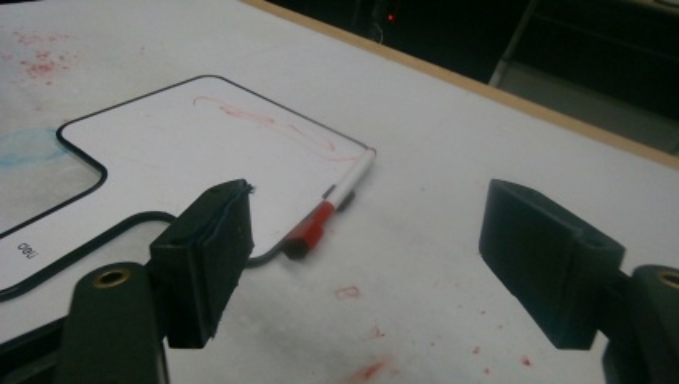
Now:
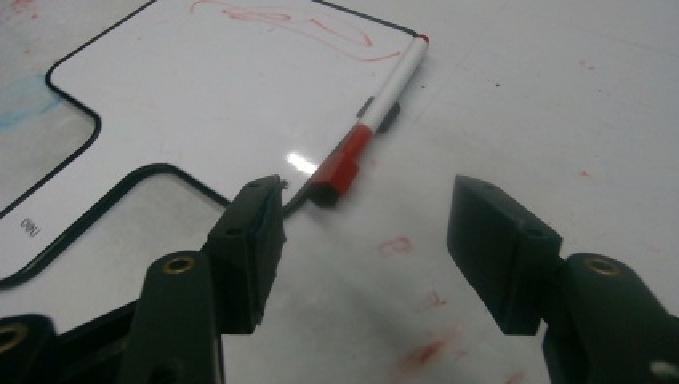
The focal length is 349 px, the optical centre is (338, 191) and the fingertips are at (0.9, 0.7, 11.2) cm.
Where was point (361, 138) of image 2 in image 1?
[326, 211]
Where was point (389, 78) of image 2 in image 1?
[348, 174]
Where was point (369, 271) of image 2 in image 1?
[327, 309]
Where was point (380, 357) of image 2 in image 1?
[334, 373]
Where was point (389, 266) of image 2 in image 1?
[343, 306]
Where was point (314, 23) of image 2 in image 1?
[292, 128]
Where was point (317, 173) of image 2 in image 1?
[292, 232]
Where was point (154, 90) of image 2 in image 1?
[158, 155]
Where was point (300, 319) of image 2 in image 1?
[270, 342]
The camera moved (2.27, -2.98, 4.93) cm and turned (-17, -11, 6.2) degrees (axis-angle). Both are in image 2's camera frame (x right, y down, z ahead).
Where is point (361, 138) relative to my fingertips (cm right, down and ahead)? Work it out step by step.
In image 1: (326, 211)
Lens distortion: small
Without the rotation = (326, 211) rotated by (17, 11, -6.2) degrees = (391, 103)
Shift in y = 103 − 138 = -35 px
Pixels from centre = 103 − 191 = -88 px
Depth = (focal length × move down − pixels from centre × move ahead) / shift = (349 × (-2.98) − (-88) × 4.93) / (-35) = (-1040.02 − (-433.84)) / (-35) = -606.18 / (-35) = 17.3 cm
Right of the camera = (x − centre x) × depth / focal length = (361 − 338) × 17.3 / 349 = 1.1 cm
Down from the camera = (y − centre y) × depth / focal length = (138 − 191) × 17.3 / 349 = -2.6 cm
Offset = (right, down, depth) − fingertips = (1.1, -2.6, 17.3) − (0.9, 0.7, 11.2) = (0.2, -3.3, 6.1) cm
Would closing now pinch that exact spot? no
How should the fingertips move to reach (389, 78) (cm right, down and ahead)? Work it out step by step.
In image 1: (348, 174)
Lens distortion: small
Without the rotation = (348, 174) rotated by (17, 11, -6.2) degrees = (411, 59)
Shift in x = 411 − 389 = 22 px
Pixels from centre = 411 − 338 = 73 px
Depth = (focal length × move right − pixels from centre × move ahead) / shift = (349 × 2.27 − 73 × 4.93) / 22 = (792.23 − 359.89) / 22 = 432.34 / 22 = 19.7 cm
Right of the camera = (x − centre x) × depth / focal length = (389 − 338) × 19.7 / 349 = 2.9 cm
Down from the camera = (y − centre y) × depth / focal length = (78 − 191) × 19.7 / 349 = -6.4 cm
Offset = (right, down, depth) − fingertips = (2.9, -6.4, 19.7) − (0.9, 0.7, 11.2) = (2.0, -7.1, 8.5) cm
Would closing now pinch that exact spot? no
